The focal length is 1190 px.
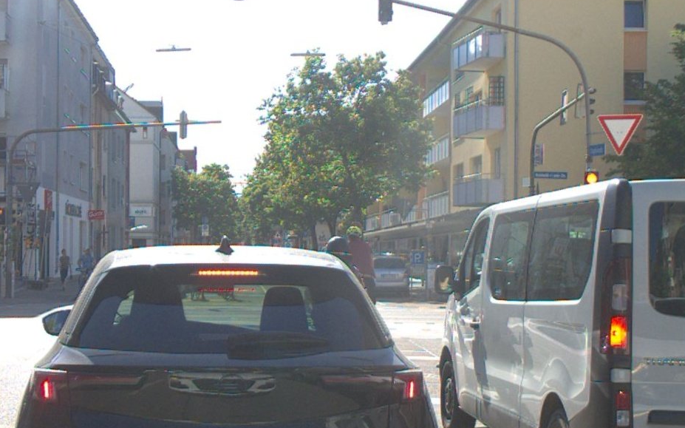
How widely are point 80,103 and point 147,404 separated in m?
55.6

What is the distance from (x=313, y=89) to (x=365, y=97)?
2965 millimetres

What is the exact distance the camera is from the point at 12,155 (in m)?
45.9

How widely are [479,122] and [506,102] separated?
128 cm

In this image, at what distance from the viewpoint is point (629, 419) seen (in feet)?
20.8

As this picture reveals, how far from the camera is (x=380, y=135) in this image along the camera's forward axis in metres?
52.9

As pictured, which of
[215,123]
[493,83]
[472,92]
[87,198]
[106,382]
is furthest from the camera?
[87,198]

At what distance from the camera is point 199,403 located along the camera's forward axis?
4495mm

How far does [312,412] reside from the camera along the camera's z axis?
4500mm

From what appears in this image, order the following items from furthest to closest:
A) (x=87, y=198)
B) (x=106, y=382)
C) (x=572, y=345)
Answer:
(x=87, y=198), (x=572, y=345), (x=106, y=382)

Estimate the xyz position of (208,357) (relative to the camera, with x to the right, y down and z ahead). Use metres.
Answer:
(-0.52, 0.53, 4.58)

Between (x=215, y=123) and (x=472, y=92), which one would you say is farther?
(x=472, y=92)

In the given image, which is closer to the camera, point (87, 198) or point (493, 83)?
point (493, 83)

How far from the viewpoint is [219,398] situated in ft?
14.7

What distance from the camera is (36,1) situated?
152 feet

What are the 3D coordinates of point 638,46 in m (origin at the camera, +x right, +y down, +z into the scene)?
(11.65, -6.29, 48.42)

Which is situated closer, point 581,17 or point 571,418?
point 571,418

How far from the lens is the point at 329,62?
57.9 metres

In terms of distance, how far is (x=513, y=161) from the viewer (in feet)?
157

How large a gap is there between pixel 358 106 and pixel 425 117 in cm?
1198

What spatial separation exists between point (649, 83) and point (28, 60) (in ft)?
80.4

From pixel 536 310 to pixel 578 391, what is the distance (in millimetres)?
1035

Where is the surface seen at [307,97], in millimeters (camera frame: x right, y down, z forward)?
(-1666, -5133, 55259)
